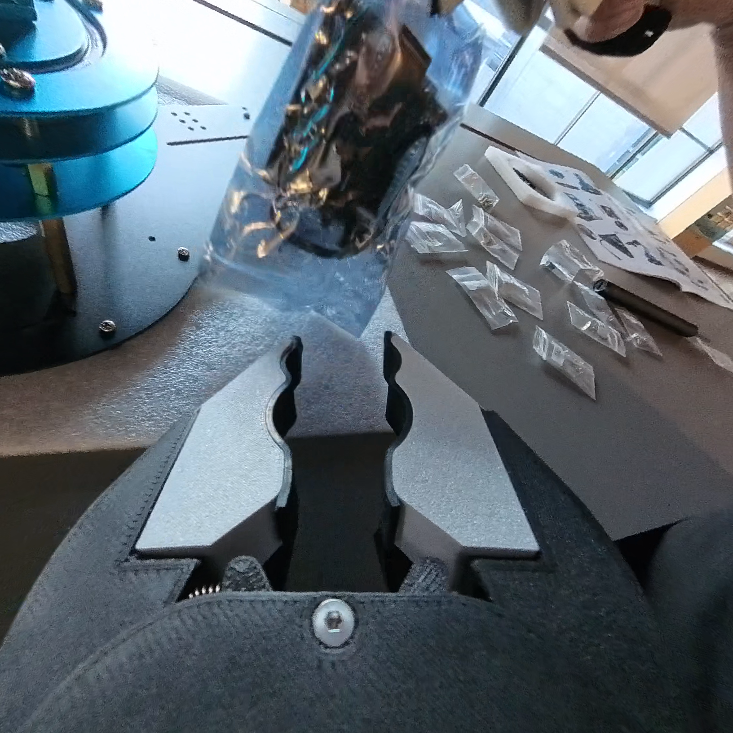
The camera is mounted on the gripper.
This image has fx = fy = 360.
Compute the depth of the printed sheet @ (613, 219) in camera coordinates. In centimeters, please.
Roughly 62.3 cm.
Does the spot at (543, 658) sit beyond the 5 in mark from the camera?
No.
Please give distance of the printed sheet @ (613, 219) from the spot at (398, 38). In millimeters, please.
Roughly 645 mm.
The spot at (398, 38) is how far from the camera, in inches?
Roughly 5.0 in.
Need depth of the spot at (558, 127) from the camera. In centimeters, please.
Roughly 419.0 cm.
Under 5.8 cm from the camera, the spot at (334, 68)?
No.
